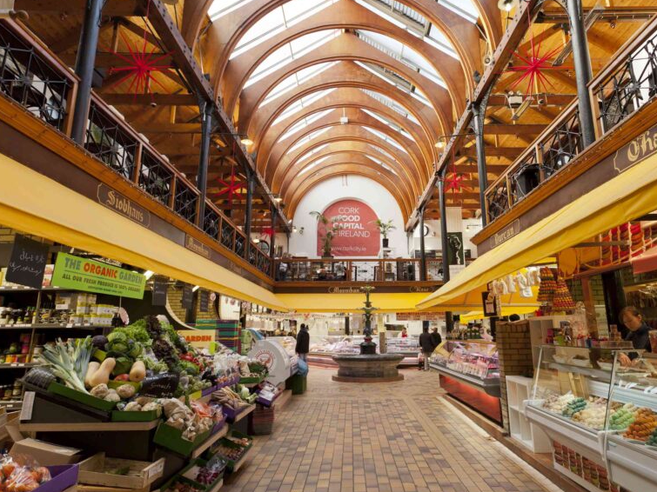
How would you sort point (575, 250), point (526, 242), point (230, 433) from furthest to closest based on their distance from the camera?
point (575, 250) > point (230, 433) > point (526, 242)

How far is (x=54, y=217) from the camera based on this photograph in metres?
3.26

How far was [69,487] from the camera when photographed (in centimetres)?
222

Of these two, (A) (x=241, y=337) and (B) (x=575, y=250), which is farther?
(A) (x=241, y=337)

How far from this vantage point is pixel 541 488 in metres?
3.68

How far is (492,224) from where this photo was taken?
8.12 metres

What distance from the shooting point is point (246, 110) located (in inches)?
557

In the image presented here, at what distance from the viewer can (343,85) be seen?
16.9 m

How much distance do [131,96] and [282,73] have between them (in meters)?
6.08

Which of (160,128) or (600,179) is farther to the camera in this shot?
(160,128)

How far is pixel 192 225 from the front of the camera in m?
8.62

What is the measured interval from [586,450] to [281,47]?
550 inches

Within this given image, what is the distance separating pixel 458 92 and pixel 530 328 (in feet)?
30.0

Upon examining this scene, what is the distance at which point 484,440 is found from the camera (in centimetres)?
540

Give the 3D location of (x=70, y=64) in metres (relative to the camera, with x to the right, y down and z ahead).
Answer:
(-5.89, -4.19, 10.00)

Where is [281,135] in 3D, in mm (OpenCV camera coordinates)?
(-1978, -4874, 18224)

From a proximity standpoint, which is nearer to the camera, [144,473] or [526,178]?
[144,473]

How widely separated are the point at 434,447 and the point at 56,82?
624cm

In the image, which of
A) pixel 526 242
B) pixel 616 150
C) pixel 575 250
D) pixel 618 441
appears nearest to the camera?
pixel 618 441

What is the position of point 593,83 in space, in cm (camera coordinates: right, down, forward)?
(325, -199, 473)

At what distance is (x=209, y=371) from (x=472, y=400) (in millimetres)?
4660

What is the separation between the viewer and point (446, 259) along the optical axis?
45.8 ft

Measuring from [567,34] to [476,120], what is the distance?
2.61 m
